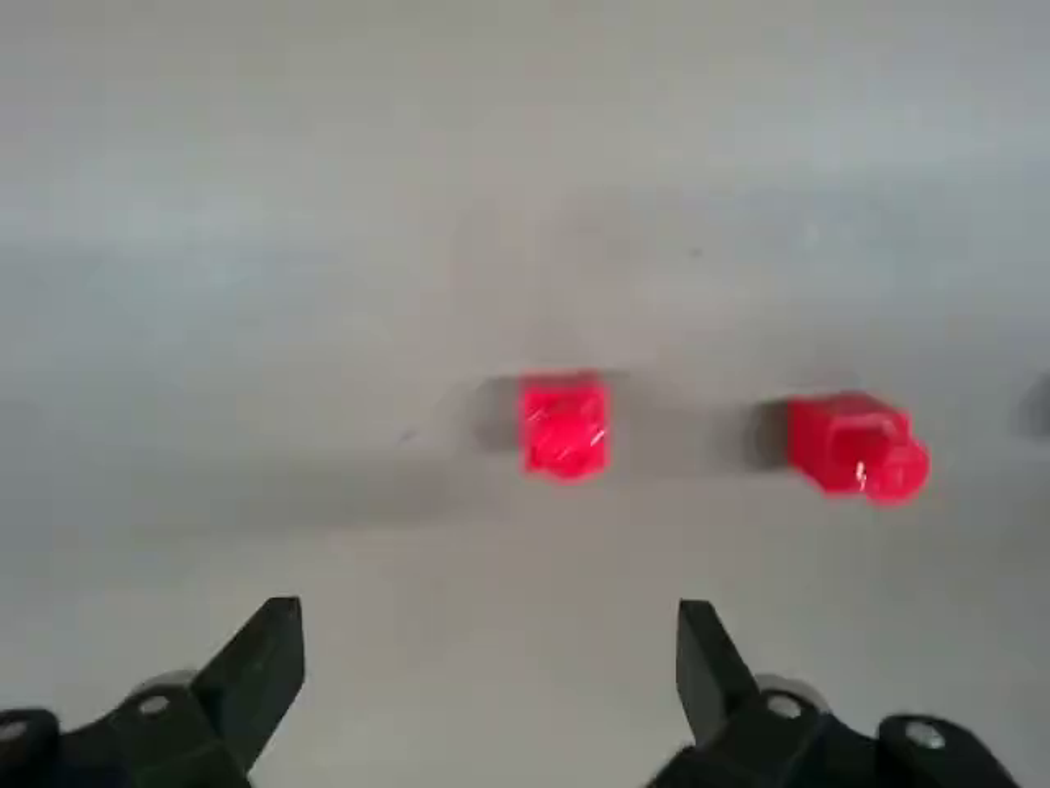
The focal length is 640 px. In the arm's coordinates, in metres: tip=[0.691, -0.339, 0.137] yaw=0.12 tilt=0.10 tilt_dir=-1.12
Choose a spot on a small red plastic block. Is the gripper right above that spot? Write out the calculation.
Small red plastic block: pixel (850, 442)
Where the gripper would land: (504, 447)
Offset right in the image ≈ 0.137 m
Offset up in the image ≈ 0.013 m
Image right, in the arm's axes = (cos(yaw), sin(yaw)) = (cos(0.12), sin(0.12)) = (0.993, 0.120)
Image up, in the arm's axes = (-sin(yaw), cos(yaw)) = (-0.120, 0.993)
Move = offset right · image right + offset up · image up = 0.137 · (0.993, 0.120) + 0.013 · (-0.120, 0.993) = (0.134, 0.029) m
Goal = tip + move = (0.691, -0.339) + (0.134, 0.029) = (0.825, -0.310) m
Distance to move = √(0.134² + 0.029²) = 0.137 m
Lined up (within 0.02 m)? 0.137 ≥ 0.02, so no
